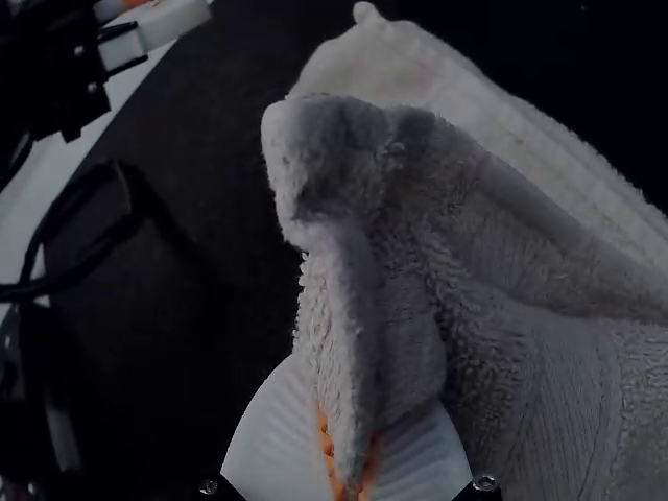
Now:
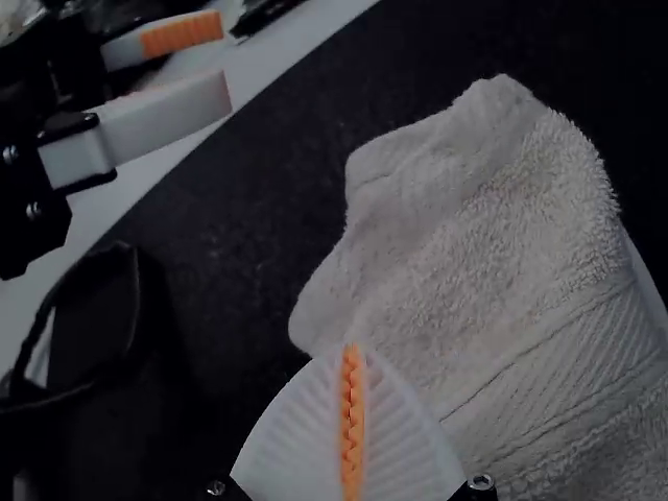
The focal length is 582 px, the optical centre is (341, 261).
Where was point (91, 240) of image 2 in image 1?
[62, 181]
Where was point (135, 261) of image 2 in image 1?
[116, 164]
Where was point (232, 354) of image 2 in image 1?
[212, 193]
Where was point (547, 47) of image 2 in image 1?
out of view
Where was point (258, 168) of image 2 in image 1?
[201, 74]
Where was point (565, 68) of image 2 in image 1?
out of view
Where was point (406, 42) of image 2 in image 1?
out of view
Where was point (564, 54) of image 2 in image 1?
out of view
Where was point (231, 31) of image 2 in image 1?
out of view
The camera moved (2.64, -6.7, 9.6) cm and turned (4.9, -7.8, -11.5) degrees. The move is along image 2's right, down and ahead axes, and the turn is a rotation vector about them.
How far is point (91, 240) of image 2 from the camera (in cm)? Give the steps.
In image 1: (62, 181)
Lens distortion: too large to triangulate
Depth by eye ≈ 47.3 cm
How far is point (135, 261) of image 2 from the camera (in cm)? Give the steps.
In image 1: (116, 164)
Lens distortion: too large to triangulate
Depth by eye ≈ 34.1 cm
